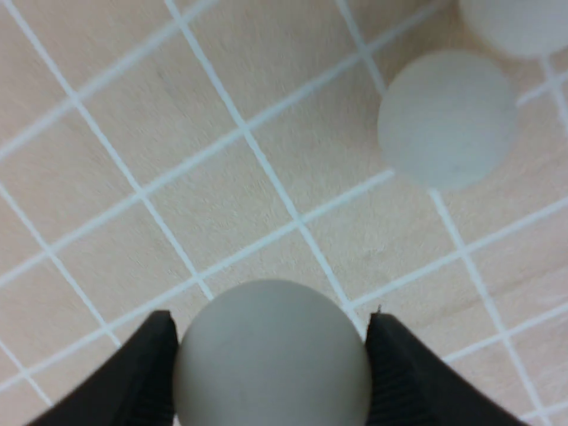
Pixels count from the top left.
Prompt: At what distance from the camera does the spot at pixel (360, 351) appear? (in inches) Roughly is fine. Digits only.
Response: 4

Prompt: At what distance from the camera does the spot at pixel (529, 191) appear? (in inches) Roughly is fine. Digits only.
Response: 7

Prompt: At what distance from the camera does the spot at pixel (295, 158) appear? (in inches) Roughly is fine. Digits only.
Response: 7

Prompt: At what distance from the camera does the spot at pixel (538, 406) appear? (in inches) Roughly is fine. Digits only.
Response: 9

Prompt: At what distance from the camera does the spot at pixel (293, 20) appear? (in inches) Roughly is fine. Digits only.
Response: 7

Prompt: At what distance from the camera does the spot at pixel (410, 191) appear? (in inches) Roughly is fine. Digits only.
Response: 7

